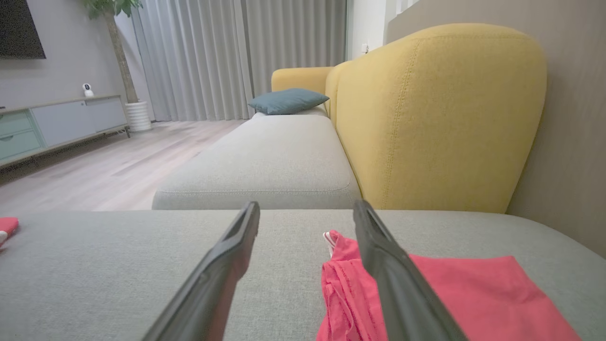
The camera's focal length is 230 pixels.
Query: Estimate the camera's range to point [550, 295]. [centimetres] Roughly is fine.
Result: 23 centimetres, roughly.
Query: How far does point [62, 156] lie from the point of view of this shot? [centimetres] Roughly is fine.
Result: Close to 217 centimetres.
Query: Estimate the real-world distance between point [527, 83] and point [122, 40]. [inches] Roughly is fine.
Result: I get 164 inches.
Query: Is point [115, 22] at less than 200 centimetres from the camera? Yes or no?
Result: no
